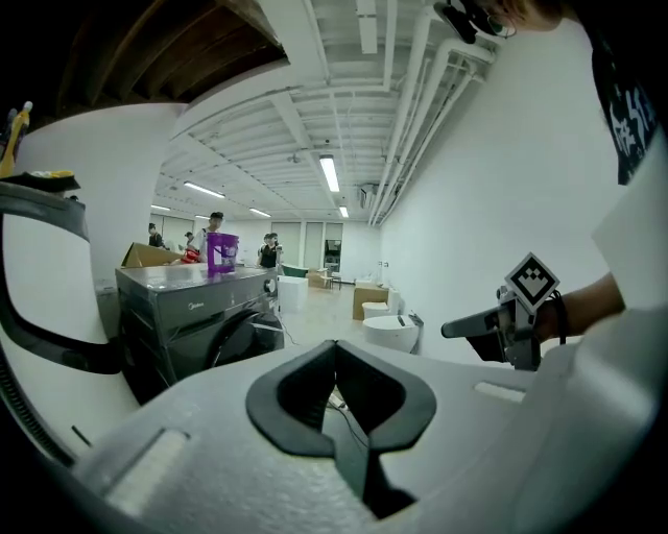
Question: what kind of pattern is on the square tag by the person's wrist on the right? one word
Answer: Checkered

Question: whats closer to the camera the spot at pixel (336,204) or the washing machine seen at (193,314)
Answer: the washing machine seen at (193,314)

Question: Looking at this photo, what's the depth of the spot at pixel (272,283), in m?
Answer: ~0.73m

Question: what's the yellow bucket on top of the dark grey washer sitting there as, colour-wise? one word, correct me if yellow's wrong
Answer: Purple

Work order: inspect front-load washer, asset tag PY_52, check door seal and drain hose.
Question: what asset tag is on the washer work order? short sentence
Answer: The asset tag is PY_52.

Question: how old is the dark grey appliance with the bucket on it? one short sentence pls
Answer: Can't tell its age from the photo.

